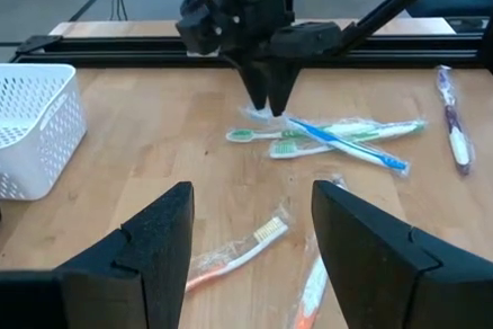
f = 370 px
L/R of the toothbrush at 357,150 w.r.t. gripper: right
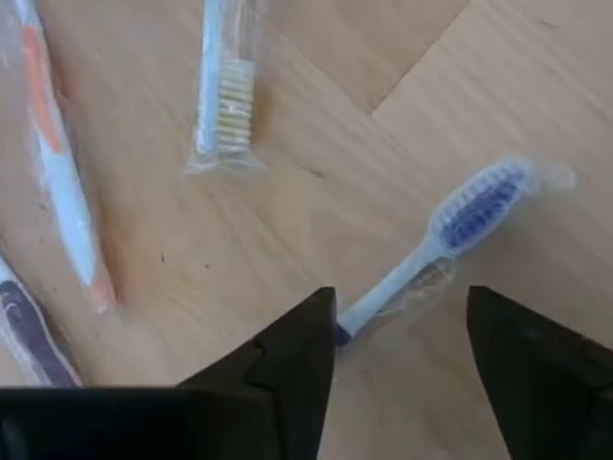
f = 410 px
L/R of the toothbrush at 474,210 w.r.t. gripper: right
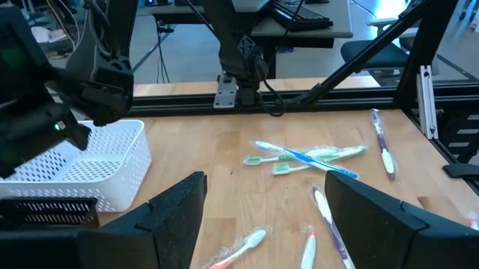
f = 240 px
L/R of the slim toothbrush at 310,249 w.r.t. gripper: right
